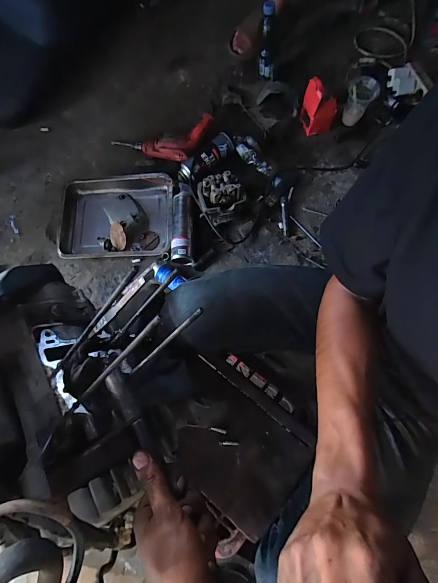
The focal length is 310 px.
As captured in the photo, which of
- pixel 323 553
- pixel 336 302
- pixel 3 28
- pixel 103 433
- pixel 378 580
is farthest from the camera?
pixel 3 28

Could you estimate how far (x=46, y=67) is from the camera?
1.129m

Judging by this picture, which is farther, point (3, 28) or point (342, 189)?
point (3, 28)

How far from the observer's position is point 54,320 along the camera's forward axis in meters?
0.386

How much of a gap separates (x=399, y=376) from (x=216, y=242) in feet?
1.906

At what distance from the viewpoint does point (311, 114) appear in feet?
2.915

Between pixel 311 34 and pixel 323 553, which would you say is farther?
pixel 311 34

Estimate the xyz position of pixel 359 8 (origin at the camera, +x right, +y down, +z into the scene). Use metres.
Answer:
(0.480, -0.966, 1.049)

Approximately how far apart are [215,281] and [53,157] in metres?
0.940

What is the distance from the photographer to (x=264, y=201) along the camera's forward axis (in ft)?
2.999

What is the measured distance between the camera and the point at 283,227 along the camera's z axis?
2.931 feet

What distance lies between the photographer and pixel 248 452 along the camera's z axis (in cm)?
48.2

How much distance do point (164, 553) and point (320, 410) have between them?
0.629ft

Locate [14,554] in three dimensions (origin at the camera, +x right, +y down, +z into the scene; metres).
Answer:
(-0.139, 0.179, 0.209)

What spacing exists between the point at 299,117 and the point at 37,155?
90.9cm

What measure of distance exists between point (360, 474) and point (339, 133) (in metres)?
0.988

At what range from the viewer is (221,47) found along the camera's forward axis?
43.22 inches

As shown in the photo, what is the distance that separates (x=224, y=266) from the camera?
0.890 meters

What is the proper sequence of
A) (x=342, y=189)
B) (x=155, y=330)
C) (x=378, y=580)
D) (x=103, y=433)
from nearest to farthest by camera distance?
(x=378, y=580) → (x=103, y=433) → (x=155, y=330) → (x=342, y=189)

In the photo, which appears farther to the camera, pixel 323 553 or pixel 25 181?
pixel 25 181

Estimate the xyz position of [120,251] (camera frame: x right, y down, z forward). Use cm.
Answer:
(-29.5, -12.1, 92.2)

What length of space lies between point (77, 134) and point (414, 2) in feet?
4.190

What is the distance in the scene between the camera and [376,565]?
17.2cm
